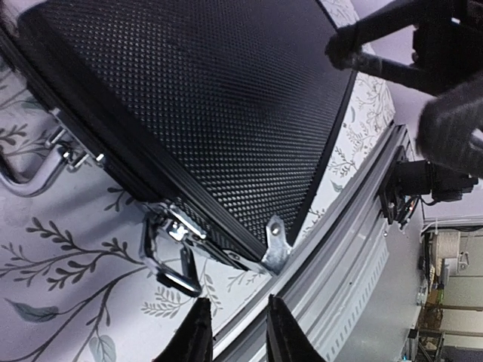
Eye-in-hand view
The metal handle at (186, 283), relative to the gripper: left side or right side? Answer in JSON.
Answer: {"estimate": "left"}
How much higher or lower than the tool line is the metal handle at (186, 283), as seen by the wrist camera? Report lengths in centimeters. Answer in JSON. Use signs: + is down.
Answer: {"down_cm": -2.4}
